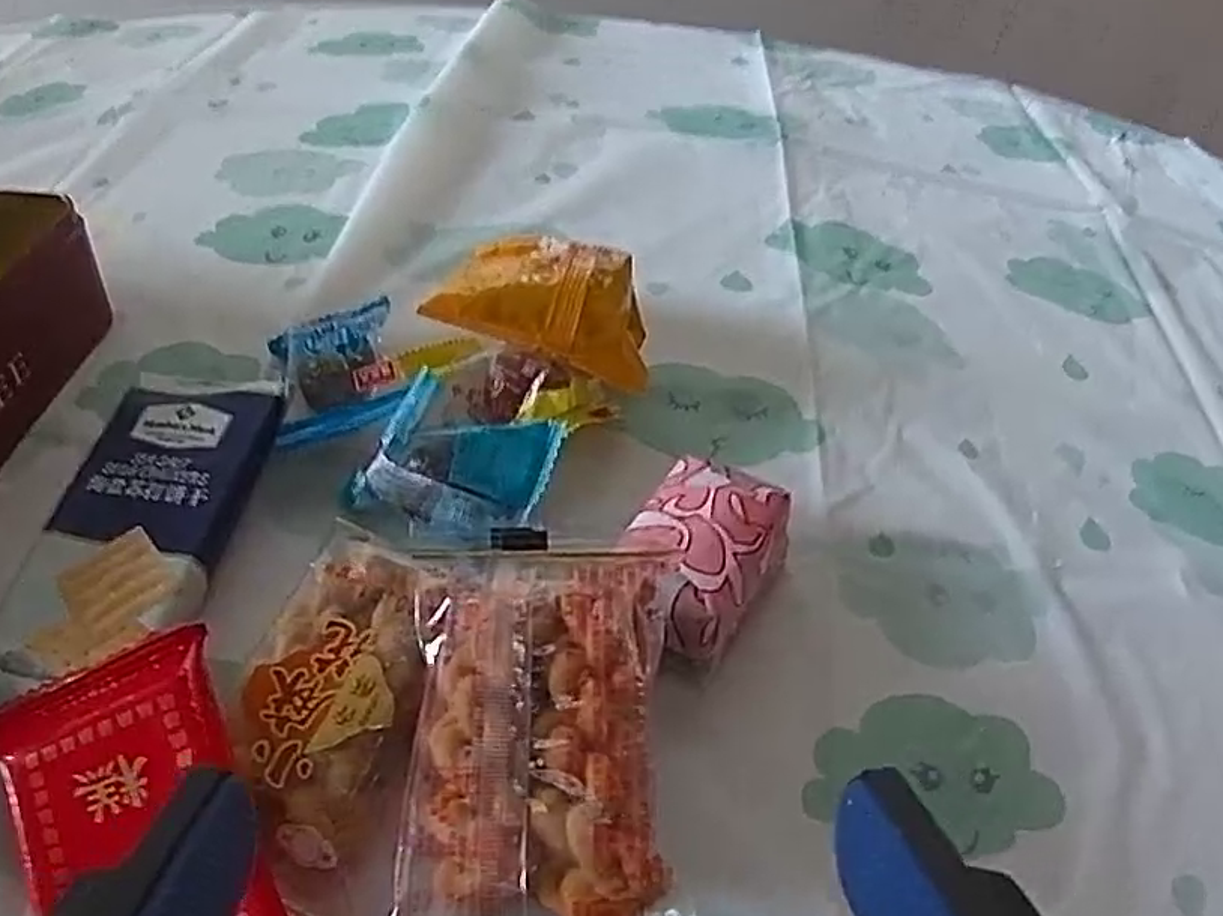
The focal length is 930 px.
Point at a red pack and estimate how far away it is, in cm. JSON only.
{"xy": [95, 748], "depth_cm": 17.4}
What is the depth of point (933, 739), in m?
0.208
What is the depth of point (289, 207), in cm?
35.5
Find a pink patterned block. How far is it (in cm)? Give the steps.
Position in the image: (712, 518)
Opposite edges: (639, 511), (760, 591)
Apparent size = sqrt((760 - 639)^2 + (591 - 511)^2) = 145 px
Actual size: about 3.5 cm
Distance = focal length * actual size / apparent size = 930 * 3.5 / 145 = 22.4 cm
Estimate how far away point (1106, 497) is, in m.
0.262
